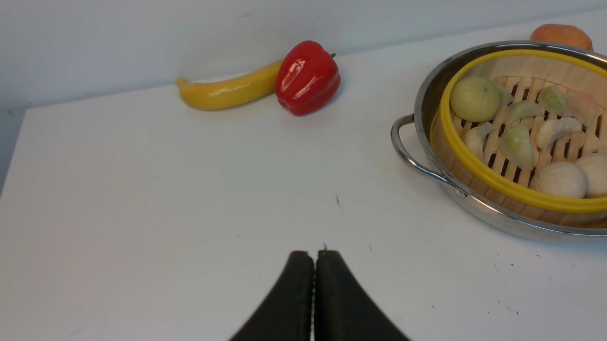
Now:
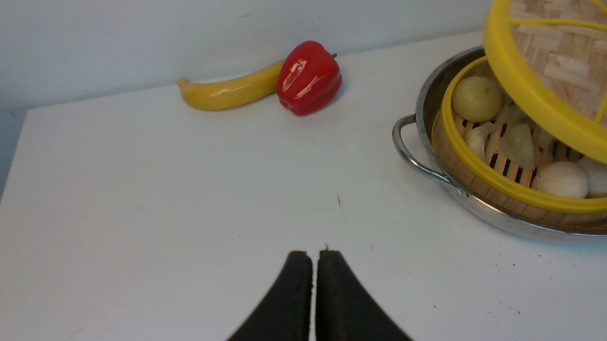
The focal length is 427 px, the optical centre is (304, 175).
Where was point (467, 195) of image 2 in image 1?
[466, 195]
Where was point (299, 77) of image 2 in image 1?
[298, 77]
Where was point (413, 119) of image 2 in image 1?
[412, 119]
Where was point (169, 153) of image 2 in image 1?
[167, 153]
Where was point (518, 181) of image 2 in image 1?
[516, 181]
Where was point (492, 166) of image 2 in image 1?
[490, 166]
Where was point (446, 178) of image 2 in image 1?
[444, 178]
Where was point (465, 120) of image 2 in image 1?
[464, 120]
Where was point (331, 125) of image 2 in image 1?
[329, 125]
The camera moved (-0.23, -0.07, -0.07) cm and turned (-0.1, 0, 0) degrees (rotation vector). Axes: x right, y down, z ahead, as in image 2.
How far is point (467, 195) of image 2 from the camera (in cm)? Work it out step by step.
Same point in image 1: (466, 195)
Lens distortion: small
Without the rotation = (466, 195) rotated by (0.1, 0, 0) degrees = (466, 194)
Shift in x = 466 − 467 = -1 px, too small to triangulate
Estimated depth ≈ 41.1 cm
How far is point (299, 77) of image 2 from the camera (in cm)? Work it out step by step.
Same point in image 1: (298, 77)
Lens distortion: small
Without the rotation = (298, 77) rotated by (0.1, 0, 0) degrees = (298, 76)
Shift in x = 298 − 299 = -1 px, too small to triangulate
Estimated depth ≈ 53.7 cm
